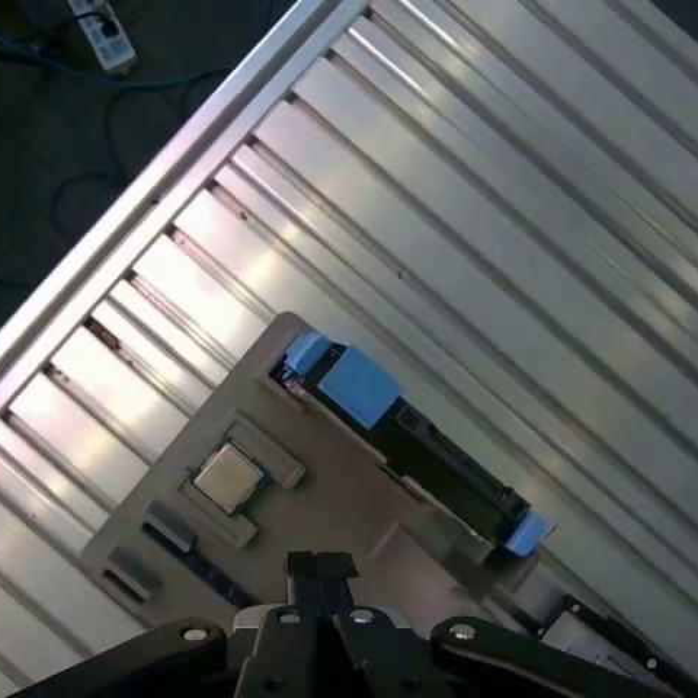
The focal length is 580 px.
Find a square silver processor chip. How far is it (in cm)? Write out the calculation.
Location: (229, 479)
Endpoints: (209, 458), (248, 497)
Span in the image = √((248 - 209)² + (497 - 458)²) = 55 px
Physical span ≈ 3.4 cm
Distance = focal length · physical span / span in the image = 580 · 3.4 / 55 = 35.9 cm
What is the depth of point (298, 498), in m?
0.363
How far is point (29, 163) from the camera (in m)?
1.203
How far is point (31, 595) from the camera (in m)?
0.366
